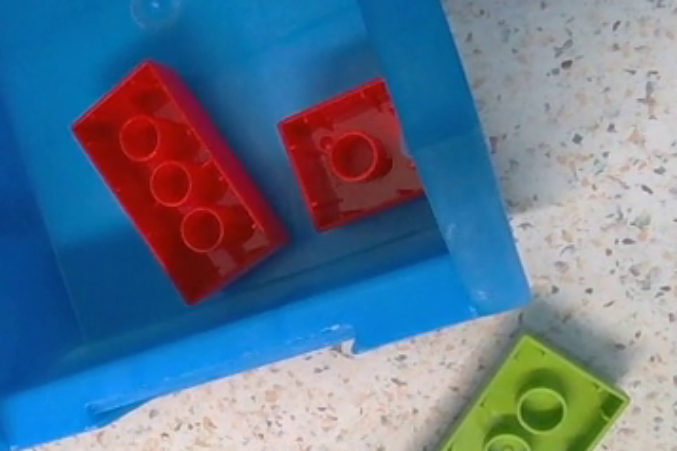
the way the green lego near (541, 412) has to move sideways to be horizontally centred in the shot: left.
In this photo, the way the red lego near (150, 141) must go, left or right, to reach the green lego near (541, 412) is right.
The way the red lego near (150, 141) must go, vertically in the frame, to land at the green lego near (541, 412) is down.
